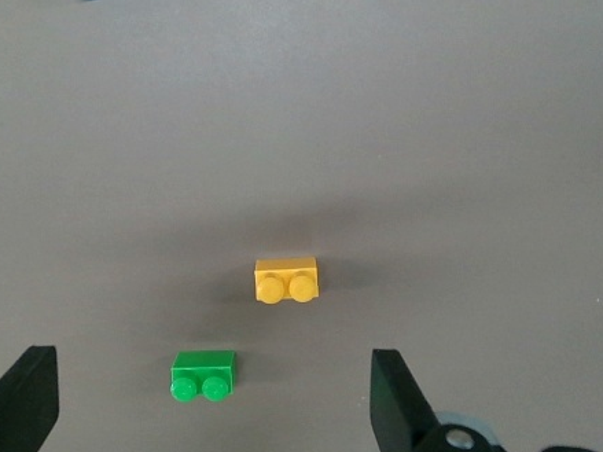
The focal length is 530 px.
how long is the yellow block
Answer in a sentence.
In the real world, the longest dimension of the yellow block is about 6.2 cm.

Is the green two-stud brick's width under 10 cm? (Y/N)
Y

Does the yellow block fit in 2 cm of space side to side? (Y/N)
N

